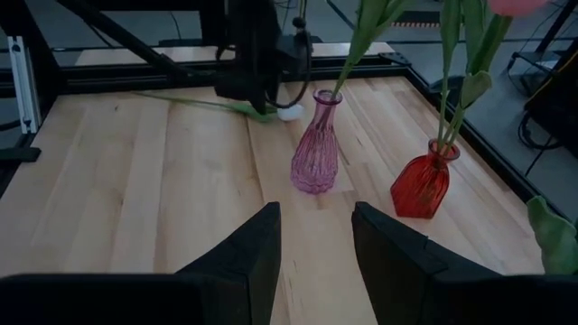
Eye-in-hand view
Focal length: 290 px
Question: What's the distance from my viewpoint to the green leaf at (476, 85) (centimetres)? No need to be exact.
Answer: About 22 centimetres.

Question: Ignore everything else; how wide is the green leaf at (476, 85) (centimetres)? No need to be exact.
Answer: About 2 centimetres.

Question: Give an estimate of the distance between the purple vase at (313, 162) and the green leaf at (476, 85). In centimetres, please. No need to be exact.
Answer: About 21 centimetres.

